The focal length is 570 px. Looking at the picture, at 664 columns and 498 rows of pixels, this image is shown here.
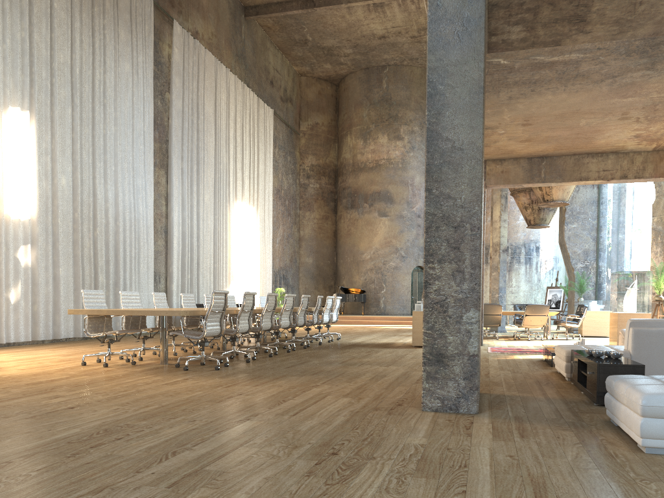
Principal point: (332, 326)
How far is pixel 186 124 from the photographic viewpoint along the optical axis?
16.4 metres

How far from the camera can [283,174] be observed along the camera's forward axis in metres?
24.8

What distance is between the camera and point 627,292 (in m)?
28.2

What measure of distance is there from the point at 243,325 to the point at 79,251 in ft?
19.1

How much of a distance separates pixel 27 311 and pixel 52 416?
7.64 meters

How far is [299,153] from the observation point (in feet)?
88.3

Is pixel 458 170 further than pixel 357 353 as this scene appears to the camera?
No

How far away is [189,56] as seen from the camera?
54.1 feet

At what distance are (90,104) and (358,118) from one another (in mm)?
15904

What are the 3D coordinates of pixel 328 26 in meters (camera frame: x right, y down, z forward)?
(-0.14, -11.58, 22.01)

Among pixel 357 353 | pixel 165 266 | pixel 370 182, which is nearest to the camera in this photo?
pixel 357 353

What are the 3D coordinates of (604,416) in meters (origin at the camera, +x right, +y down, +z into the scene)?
(2.13, 0.71, 4.44)

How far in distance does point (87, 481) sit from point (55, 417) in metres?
1.72

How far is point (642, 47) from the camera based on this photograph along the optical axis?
6571 mm

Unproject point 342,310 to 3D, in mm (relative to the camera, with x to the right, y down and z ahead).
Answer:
(457, -718, 25924)

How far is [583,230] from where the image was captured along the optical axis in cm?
1728

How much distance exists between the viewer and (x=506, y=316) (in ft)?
80.8

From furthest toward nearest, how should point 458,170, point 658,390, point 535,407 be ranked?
1. point 535,407
2. point 458,170
3. point 658,390

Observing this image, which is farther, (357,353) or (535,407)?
(357,353)

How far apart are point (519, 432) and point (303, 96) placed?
25.9 meters

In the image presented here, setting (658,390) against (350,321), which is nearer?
(658,390)

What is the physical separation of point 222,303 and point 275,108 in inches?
729

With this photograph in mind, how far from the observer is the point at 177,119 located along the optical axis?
52.7ft
